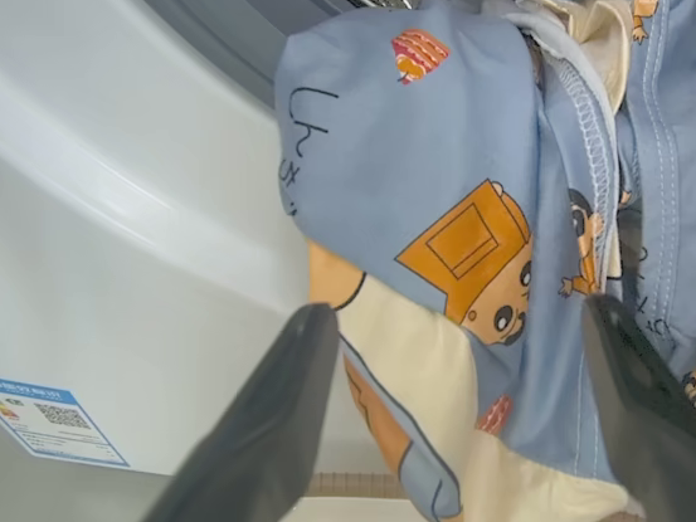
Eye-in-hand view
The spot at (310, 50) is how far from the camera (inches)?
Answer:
Roughly 7.4 in.
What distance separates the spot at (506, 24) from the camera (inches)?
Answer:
Close to 7.6 in.
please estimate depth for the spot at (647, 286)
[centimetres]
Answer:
It's roughly 18.8 cm from the lens.
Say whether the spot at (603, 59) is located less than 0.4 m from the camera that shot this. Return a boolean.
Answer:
True
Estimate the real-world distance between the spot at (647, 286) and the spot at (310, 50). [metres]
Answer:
Approximately 0.129 m.
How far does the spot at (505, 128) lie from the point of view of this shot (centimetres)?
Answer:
Around 18.0 cm.
